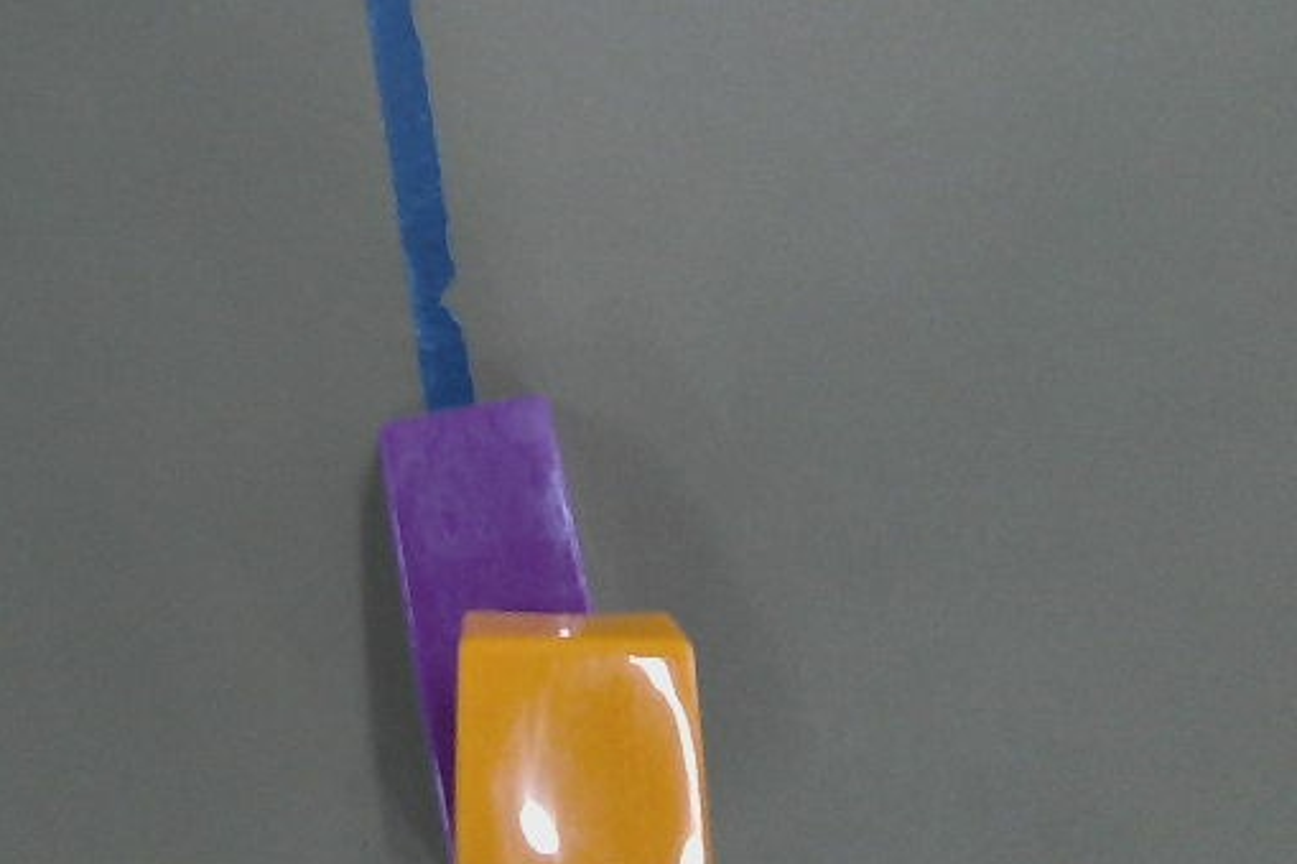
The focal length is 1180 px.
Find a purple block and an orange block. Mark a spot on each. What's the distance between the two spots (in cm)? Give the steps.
Purple block: at (485, 526), depth ~ 21.0 cm
Orange block: at (579, 837), depth ~ 15.0 cm
Difference across the image ~ 3.1 cm
Depth difference = 21.0 - 15.0 = 6.0 cm
Distance = sqrt(difference across the image**2 + depth difference**2) = sqrt(3.1**2 + 6.0**2) = 6.8 cm
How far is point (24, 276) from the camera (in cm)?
23.0
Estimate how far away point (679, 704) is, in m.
0.154
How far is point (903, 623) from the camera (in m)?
0.230
